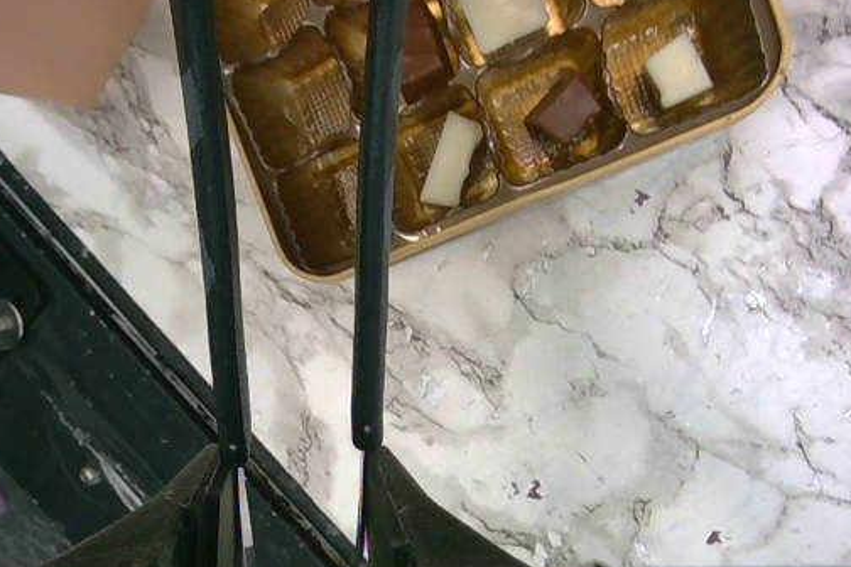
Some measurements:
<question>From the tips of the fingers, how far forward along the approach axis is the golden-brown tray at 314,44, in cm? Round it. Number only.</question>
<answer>19</answer>
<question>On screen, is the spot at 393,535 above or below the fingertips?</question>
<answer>below</answer>
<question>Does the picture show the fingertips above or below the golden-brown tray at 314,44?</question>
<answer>below</answer>
